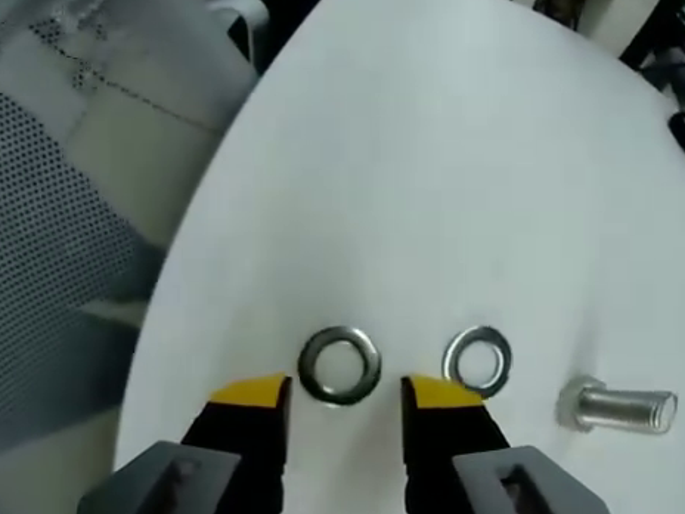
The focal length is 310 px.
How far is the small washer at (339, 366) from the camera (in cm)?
13.2
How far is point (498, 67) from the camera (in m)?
0.188
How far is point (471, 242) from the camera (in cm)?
14.4
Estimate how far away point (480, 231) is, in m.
0.146
